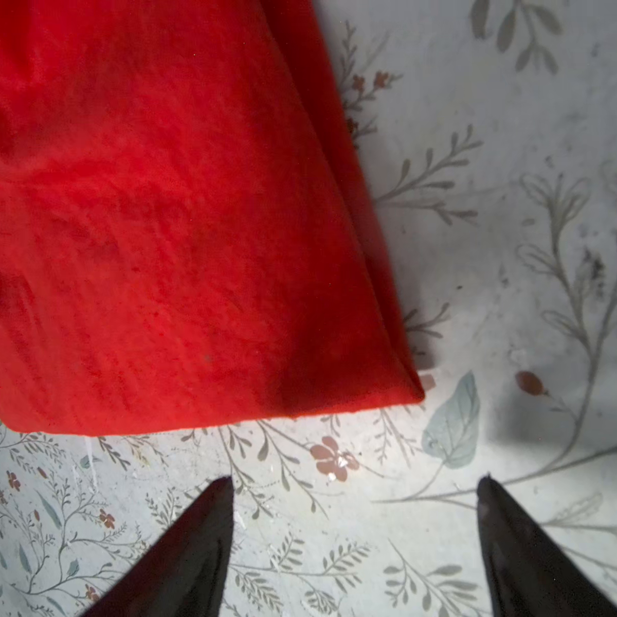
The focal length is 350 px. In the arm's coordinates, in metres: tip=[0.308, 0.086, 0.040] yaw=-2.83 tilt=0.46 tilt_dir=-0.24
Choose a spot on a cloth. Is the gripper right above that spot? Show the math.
Cloth: pixel (138, 238)
Where the gripper would land: (385, 433)
Offset right in the picture: about -0.082 m
Offset up in the picture: about 0.063 m
Picture right, in the arm's axes = (cos(yaw), sin(yaw)) = (cos(-2.83), sin(-2.83)) = (-0.952, -0.307)
Picture up, in the arm's axes = (-sin(yaw), cos(yaw)) = (0.307, -0.952)
Move = offset right * picture right + offset up * picture up = -0.082 * (-0.952, -0.307) + 0.063 * (0.307, -0.952) = (0.097, -0.035) m
Target = tip + move = (0.308, 0.086) + (0.097, -0.035) = (0.405, 0.051) m
Distance to move = sqrt(0.097^2 + (-0.035)^2) = 0.103 m
Lined up (within 0.02 m)? 0.103 >= 0.02, so no
